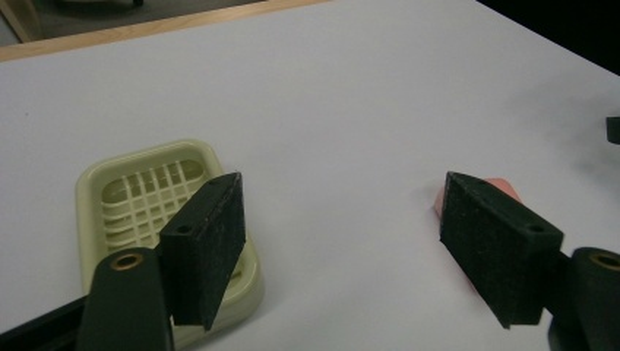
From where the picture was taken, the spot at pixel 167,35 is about 359 millimeters away.
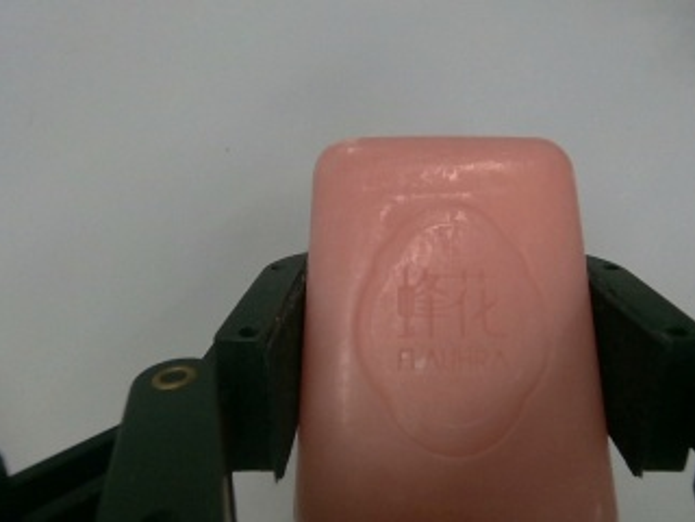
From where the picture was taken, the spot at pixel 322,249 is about 83 millimeters away.
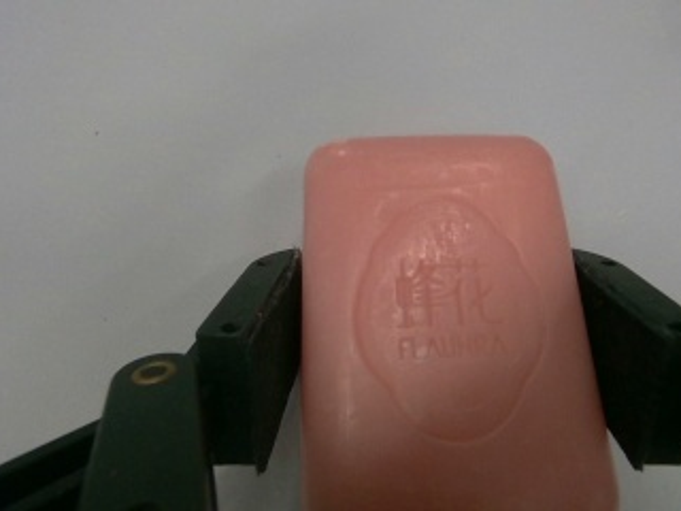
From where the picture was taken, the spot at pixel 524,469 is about 67 millimeters away.
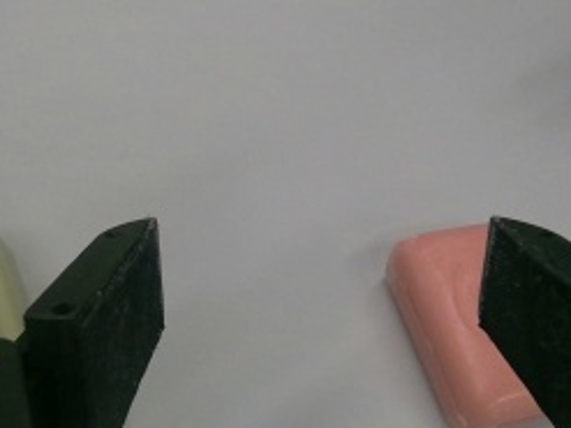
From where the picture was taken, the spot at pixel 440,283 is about 192 millimeters away.
